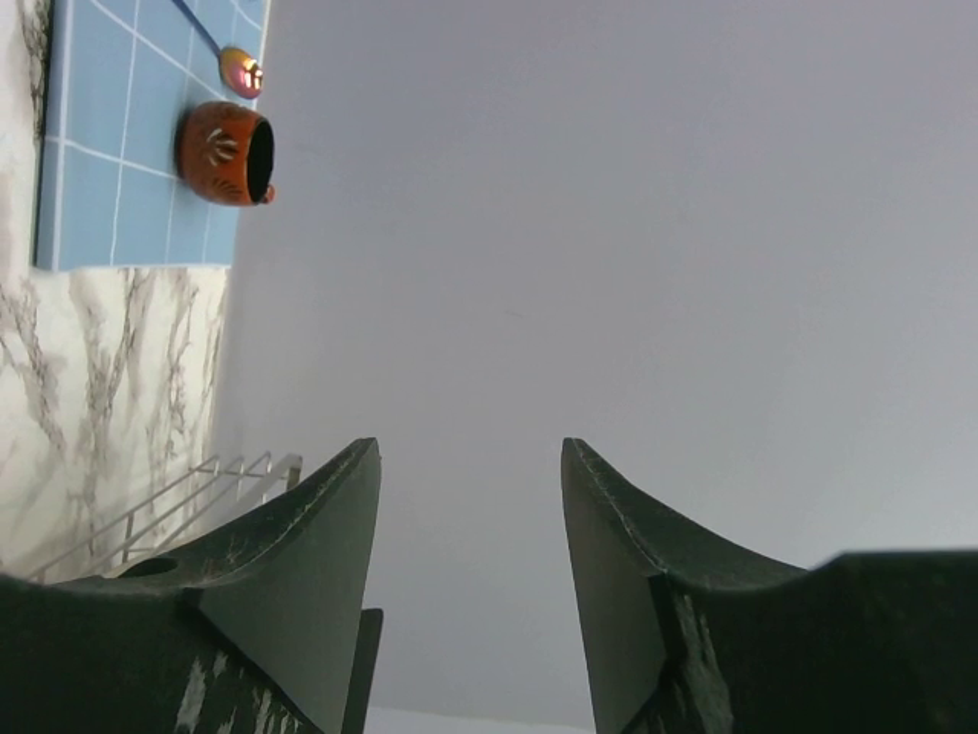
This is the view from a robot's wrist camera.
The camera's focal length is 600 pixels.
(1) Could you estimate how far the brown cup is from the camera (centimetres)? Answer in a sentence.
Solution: The camera is 46.3 centimetres from the brown cup.
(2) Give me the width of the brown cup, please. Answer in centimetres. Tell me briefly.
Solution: Somewhere near 8.0 centimetres.
